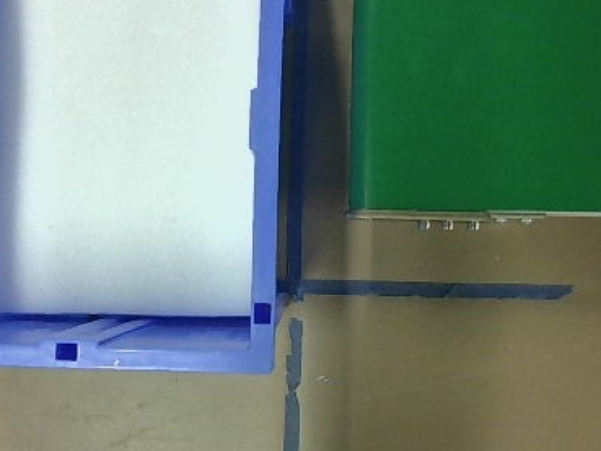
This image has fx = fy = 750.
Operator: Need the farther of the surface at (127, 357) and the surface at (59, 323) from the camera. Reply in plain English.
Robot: In this photo, of the surface at (127, 357) and the surface at (59, 323), the more distant one is the surface at (59, 323).
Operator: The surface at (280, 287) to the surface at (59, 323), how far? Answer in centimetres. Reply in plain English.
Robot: The direct distance between the surface at (280, 287) and the surface at (59, 323) works out to 14.3 centimeters.
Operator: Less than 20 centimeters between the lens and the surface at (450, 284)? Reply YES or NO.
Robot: NO
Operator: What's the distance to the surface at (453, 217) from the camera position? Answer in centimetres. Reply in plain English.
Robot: Measured from the camera, the surface at (453, 217) is 43.4 centimeters away.
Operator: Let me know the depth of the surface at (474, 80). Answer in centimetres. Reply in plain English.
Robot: In this image, the depth of the surface at (474, 80) is roughly 43.3 centimeters.
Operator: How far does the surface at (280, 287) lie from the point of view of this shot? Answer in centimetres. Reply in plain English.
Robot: The depth of the surface at (280, 287) is 50.2 centimeters.
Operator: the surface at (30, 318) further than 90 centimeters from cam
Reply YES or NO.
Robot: NO
